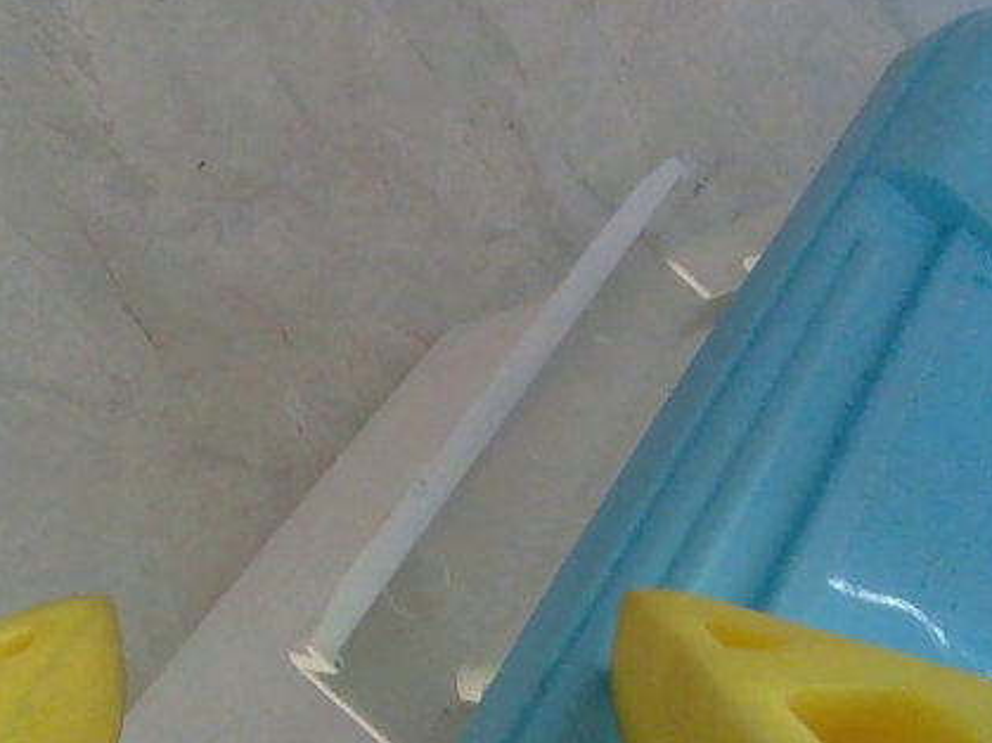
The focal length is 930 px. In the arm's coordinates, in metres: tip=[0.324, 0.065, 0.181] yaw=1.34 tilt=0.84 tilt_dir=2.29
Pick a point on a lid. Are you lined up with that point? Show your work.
Lid: at (941, 431)
Spot straight below the gripper: (5, 548)
Error right in the picture ≈ 0.069 m
Error up in the picture ≈ 0.021 m
Picture right, in the arm's axes = (cos(yaw), sin(yaw)) = (cos(1.34), sin(1.34)) = (0.229, 0.973)
Picture up, in the arm's axes = (-sin(yaw), cos(yaw)) = (-0.973, 0.229)
Move = error right × picture right + error up × picture up = 0.069 × (0.229, 0.973) + 0.021 × (-0.973, 0.229) = (-0.005, 0.072) m
Target = tip + move = (0.324, 0.065) + (-0.005, 0.072) = (0.319, 0.137) m
Distance to move = √((-0.005)² + 0.072²) = 0.072 m
Lined up (within 0.02 m)? 0.072 ≥ 0.02, so no
